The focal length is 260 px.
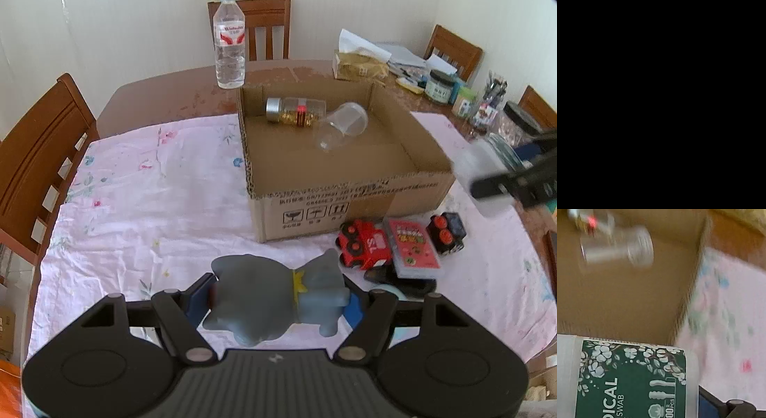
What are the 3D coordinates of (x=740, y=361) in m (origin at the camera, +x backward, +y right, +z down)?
(-0.316, 0.100, 0.058)

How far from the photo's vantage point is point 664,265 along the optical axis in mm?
373

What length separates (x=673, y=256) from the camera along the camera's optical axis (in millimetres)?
387

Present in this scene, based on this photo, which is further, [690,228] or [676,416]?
[690,228]

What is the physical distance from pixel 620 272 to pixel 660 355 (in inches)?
9.74

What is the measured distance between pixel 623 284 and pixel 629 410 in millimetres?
247

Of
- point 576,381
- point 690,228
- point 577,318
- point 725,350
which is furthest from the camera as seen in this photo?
point 690,228

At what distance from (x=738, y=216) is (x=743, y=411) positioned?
48.3cm

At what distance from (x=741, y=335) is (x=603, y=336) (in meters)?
0.179

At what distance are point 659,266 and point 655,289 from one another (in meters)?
0.046

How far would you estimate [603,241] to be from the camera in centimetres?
30.7

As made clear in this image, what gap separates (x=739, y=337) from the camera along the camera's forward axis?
13.23 inches

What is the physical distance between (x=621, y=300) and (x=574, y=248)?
0.117 metres

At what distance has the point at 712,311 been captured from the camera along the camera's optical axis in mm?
353

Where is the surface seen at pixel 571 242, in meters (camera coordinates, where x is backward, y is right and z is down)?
(-0.370, -0.133, -0.108)

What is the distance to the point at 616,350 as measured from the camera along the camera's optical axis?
119mm

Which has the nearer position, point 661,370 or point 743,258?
point 661,370

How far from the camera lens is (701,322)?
34.0 centimetres

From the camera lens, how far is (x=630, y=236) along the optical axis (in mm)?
321

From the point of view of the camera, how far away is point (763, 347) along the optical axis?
335 millimetres

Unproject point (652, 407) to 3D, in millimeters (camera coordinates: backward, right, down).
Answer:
(-113, -3, 42)

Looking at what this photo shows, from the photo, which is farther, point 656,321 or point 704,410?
point 656,321

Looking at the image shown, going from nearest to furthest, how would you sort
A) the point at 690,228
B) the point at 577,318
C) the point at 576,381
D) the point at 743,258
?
the point at 576,381 < the point at 577,318 < the point at 690,228 < the point at 743,258
